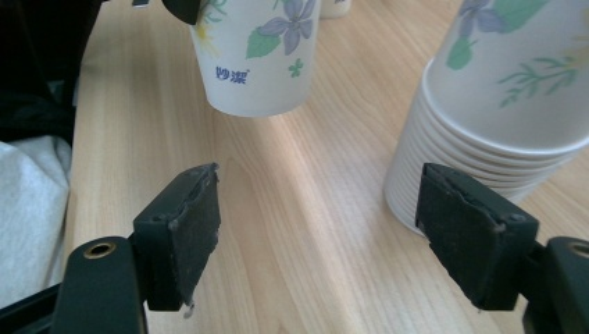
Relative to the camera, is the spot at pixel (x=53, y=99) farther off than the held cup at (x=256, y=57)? Yes.
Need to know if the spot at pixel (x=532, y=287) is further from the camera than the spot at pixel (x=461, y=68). No.
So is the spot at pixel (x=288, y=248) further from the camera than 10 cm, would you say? Yes.
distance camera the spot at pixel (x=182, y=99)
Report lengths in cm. Approximately 28.3 cm.
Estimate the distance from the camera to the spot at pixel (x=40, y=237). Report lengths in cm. Approximately 20.2 cm.
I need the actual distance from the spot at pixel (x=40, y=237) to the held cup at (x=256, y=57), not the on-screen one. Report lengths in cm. Approximately 19.6 cm.
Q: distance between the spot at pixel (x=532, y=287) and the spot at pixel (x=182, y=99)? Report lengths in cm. Approximately 28.2 cm.
